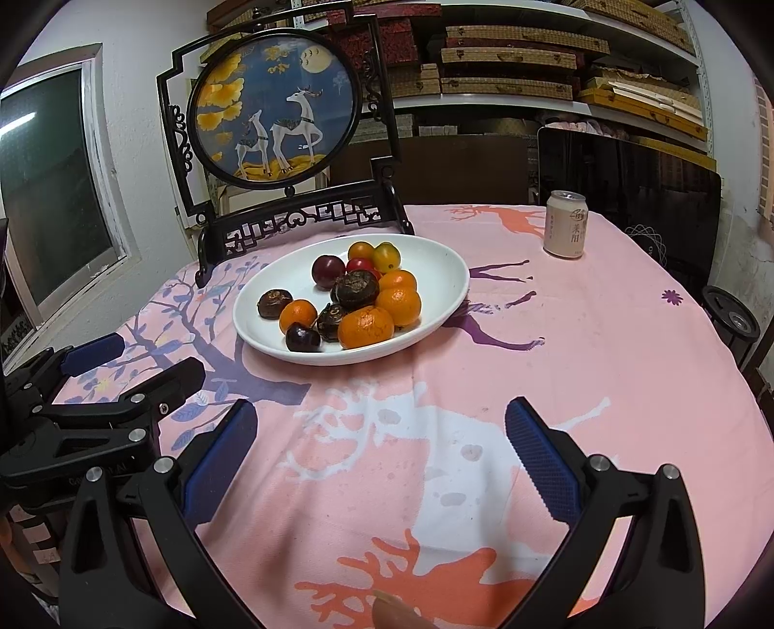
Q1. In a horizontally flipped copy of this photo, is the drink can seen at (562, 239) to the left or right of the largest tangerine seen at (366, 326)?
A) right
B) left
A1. B)

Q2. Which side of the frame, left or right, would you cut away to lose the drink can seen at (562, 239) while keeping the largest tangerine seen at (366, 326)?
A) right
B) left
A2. A)

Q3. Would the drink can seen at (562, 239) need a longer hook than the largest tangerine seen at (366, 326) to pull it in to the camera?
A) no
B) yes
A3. B)

